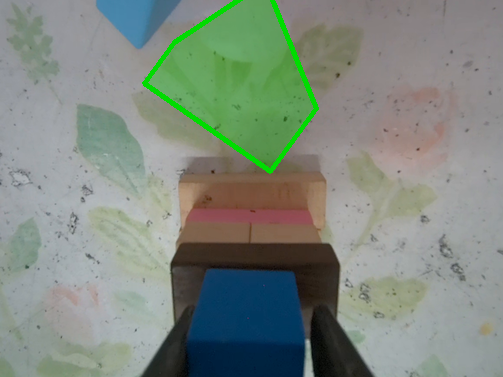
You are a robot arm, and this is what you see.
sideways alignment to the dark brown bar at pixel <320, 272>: 0.024 metres to the right
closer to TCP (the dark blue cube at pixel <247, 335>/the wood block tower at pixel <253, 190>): the dark blue cube
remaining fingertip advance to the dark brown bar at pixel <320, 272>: 0.012 metres
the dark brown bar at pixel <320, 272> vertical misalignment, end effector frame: 0.008 metres up
